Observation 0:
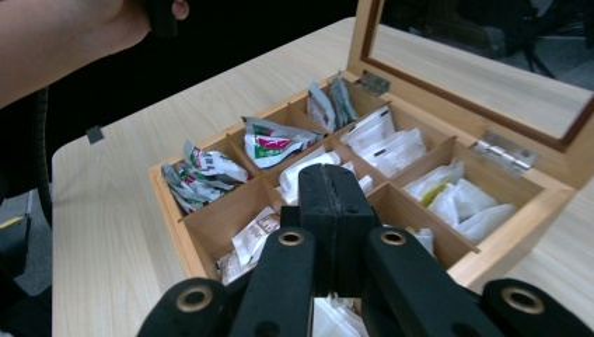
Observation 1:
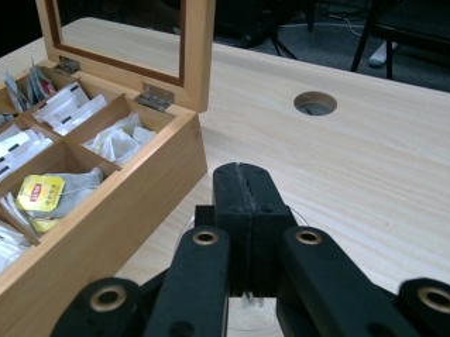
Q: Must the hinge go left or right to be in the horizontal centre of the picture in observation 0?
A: left
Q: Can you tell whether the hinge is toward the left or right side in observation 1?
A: left
